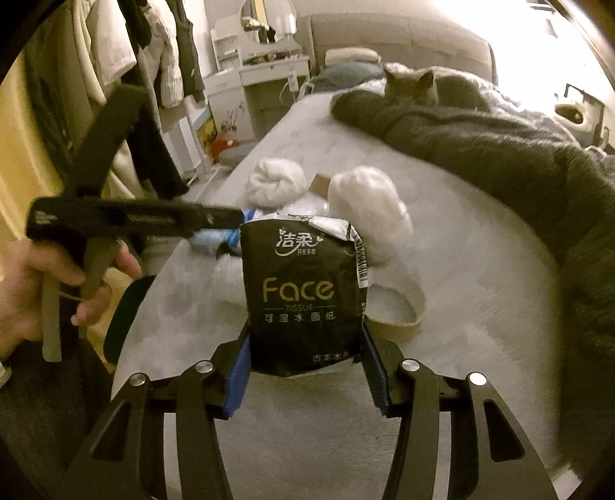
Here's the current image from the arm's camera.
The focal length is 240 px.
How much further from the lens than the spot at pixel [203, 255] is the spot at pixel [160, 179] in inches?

Roughly 16.3 inches farther from the camera.

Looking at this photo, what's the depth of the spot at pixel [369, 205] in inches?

Approximately 5.8 inches.

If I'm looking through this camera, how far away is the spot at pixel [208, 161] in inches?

Roughly 57.4 inches.

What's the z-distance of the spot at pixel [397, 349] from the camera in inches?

Looks like 3.4 inches.

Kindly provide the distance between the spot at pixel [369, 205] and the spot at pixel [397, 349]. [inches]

Approximately 3.7 inches.

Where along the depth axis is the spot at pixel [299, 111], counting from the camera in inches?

25.6 inches.

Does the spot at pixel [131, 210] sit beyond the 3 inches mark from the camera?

Yes.

